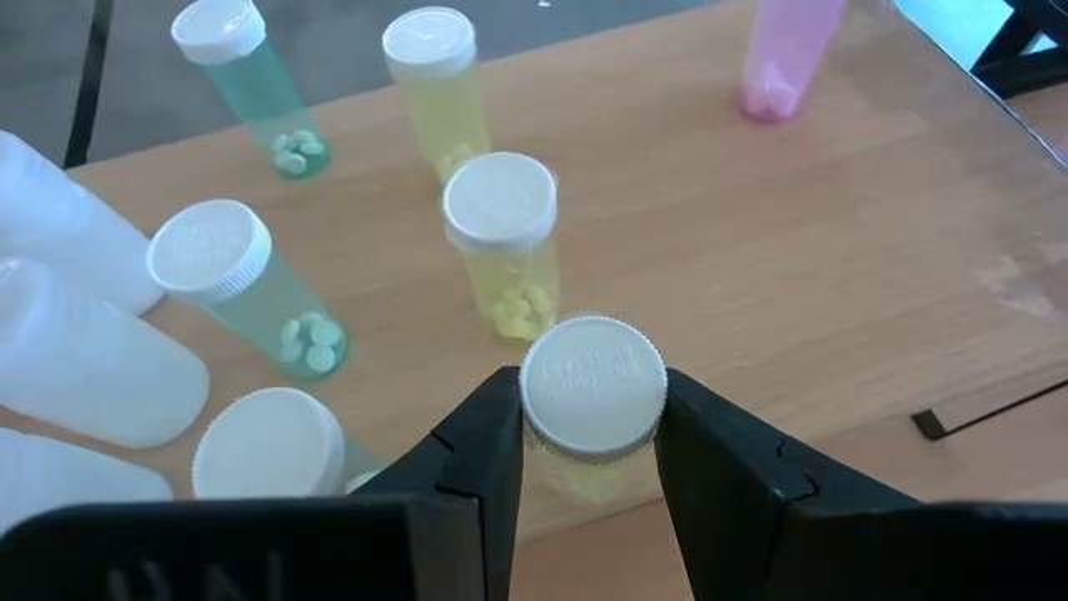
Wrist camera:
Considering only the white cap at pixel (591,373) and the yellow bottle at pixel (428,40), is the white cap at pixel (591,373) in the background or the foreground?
the foreground
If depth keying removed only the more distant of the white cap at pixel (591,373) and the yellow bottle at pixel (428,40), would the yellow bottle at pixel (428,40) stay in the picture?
no
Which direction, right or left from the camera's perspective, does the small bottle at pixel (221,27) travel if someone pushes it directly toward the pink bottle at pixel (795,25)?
right
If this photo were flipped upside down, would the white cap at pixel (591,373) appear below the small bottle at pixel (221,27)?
no
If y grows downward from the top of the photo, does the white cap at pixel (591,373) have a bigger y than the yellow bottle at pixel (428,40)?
yes
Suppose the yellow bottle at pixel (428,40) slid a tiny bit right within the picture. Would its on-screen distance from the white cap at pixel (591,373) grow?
no
